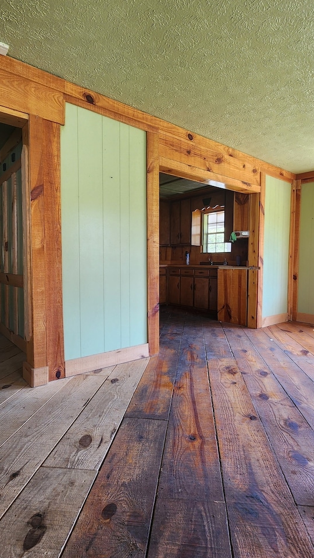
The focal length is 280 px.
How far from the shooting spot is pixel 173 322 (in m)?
4.57

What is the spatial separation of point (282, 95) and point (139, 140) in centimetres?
127

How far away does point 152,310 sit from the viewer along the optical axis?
2806 mm

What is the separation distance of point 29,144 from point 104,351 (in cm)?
176

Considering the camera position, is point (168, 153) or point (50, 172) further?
point (168, 153)

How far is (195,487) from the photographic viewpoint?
112 centimetres

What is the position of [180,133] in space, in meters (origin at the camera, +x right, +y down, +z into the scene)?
(0.25, -1.55, 2.93)

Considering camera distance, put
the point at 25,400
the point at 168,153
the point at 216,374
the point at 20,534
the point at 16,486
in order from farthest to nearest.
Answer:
the point at 168,153 > the point at 216,374 > the point at 25,400 > the point at 16,486 > the point at 20,534

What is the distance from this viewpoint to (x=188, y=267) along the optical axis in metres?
5.90

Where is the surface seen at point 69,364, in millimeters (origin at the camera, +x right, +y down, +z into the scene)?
(-715, 698, 2278)

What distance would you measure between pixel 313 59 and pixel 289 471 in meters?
2.47

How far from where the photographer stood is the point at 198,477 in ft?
3.85

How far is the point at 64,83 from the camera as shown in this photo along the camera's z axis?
2139 millimetres

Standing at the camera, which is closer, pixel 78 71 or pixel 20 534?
pixel 20 534

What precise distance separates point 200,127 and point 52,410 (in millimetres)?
2908

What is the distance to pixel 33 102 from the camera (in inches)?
79.8

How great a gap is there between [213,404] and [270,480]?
2.16 ft

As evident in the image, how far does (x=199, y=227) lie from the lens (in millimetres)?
6053

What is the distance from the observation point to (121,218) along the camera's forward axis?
2.56m

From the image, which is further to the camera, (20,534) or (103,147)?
(103,147)

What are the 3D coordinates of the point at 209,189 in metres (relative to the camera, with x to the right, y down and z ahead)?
(1.07, -1.82, 5.57)

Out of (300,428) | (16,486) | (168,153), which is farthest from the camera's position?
(168,153)

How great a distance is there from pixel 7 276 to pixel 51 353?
161cm
